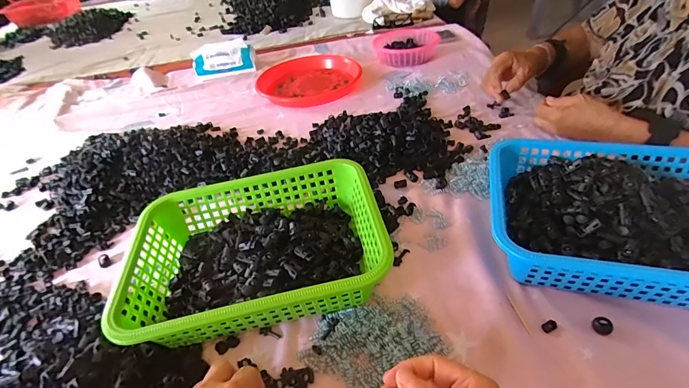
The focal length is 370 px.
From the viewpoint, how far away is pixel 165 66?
1.120m

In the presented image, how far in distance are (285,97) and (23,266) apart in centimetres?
57.0

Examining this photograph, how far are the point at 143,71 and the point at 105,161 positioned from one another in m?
0.529

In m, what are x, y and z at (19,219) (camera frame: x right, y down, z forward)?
(-0.552, 0.044, 0.622)

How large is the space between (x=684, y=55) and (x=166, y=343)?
79.2 cm

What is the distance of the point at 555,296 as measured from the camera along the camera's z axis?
406 millimetres

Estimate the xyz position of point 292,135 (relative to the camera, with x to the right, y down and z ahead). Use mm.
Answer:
(-103, -118, 734)

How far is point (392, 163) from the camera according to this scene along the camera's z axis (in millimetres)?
610

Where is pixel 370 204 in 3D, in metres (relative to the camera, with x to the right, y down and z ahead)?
(0.031, 0.013, 0.441)

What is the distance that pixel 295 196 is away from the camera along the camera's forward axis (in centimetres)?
53.2

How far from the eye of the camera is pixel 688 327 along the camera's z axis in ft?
1.208

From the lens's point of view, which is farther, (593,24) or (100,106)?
(100,106)

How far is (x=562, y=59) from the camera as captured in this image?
75.8 cm

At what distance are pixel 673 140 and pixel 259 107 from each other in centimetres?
75.0

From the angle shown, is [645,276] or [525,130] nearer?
[645,276]

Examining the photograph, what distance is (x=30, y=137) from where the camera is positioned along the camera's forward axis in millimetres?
852

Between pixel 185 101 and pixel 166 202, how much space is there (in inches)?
19.85

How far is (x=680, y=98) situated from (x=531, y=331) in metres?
0.455

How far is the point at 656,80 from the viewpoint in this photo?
57.3 centimetres

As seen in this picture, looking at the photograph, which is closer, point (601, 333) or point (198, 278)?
point (601, 333)

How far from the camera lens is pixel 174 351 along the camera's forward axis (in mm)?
396

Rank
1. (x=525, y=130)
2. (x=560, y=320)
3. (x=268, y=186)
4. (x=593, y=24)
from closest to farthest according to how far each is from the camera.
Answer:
(x=560, y=320)
(x=268, y=186)
(x=525, y=130)
(x=593, y=24)

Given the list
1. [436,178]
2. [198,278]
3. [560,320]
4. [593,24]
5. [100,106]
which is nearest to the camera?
[560,320]
